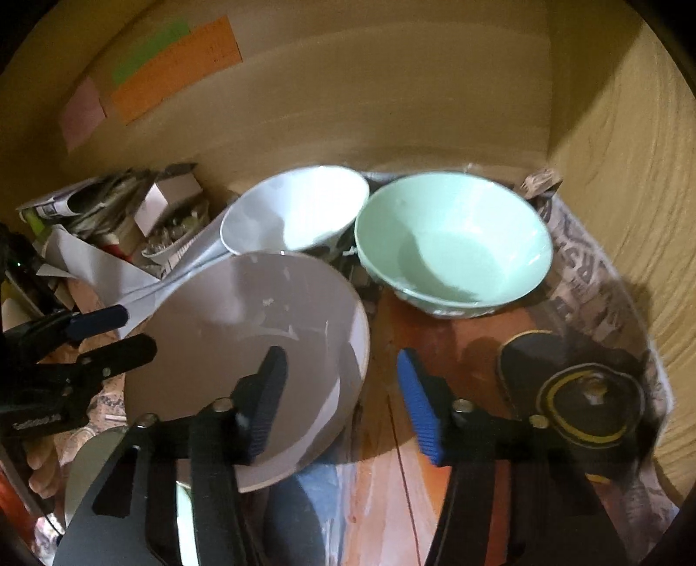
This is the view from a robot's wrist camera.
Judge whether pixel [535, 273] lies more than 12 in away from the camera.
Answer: No
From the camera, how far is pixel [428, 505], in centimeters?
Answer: The depth is 9.9 cm.
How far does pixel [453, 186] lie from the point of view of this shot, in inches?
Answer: Its depth is about 8.3 in.
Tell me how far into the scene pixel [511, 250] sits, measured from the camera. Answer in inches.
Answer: Approximately 7.2 in.
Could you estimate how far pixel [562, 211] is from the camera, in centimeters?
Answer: Depth: 19.9 cm.
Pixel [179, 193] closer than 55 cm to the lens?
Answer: Yes
